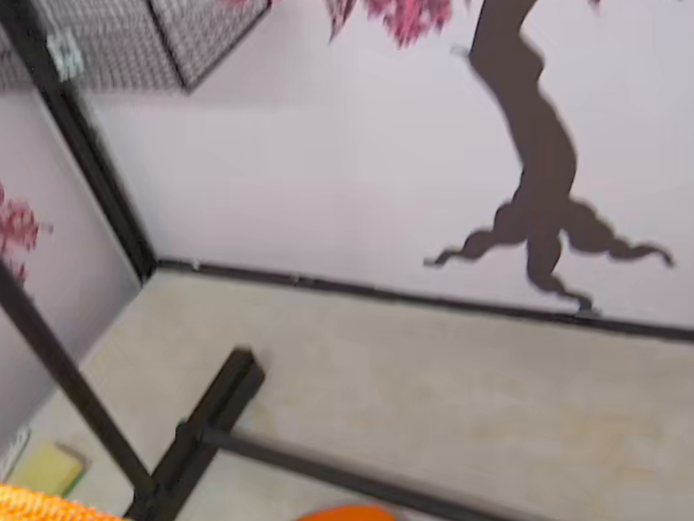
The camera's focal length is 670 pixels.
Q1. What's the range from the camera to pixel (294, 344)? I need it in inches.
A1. 31.9 inches

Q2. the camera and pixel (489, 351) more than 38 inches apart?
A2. No

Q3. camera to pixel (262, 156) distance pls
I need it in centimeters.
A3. 83.1 centimeters

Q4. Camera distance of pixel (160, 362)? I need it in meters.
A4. 0.841 meters

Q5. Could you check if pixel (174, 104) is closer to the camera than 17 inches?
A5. No

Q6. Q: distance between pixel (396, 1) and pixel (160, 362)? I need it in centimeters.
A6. 47.5 centimeters

